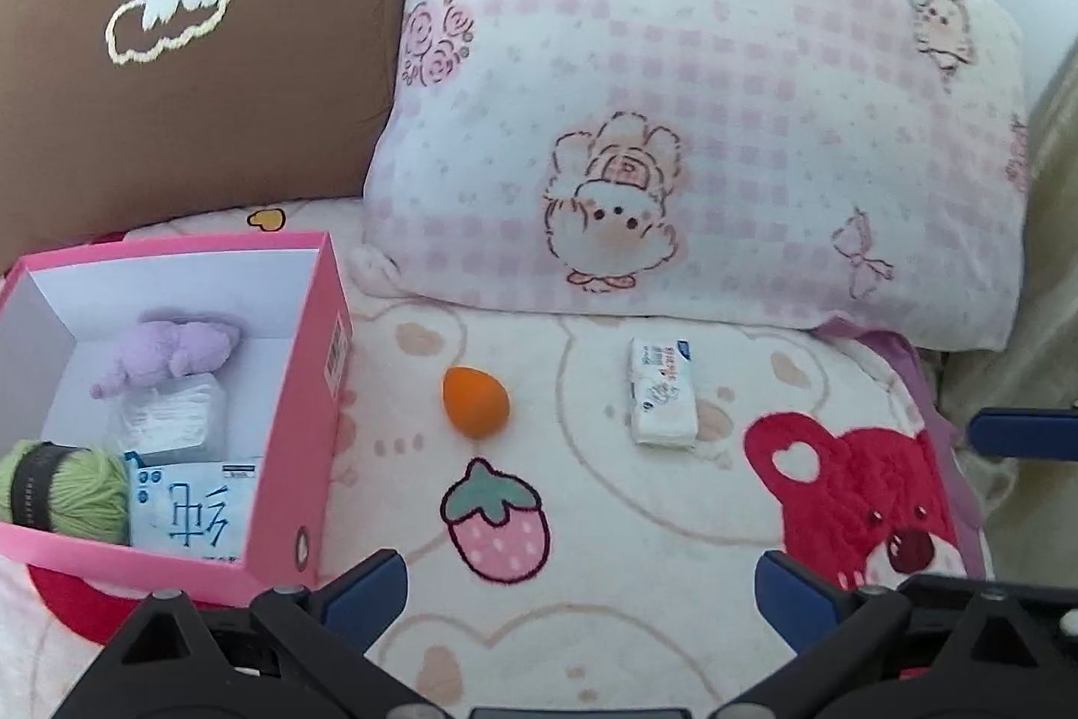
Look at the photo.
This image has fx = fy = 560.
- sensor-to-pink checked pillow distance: 15 inches
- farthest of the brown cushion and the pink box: the brown cushion
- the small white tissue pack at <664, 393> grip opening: 2 inches
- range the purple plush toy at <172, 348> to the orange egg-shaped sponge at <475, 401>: 9 inches
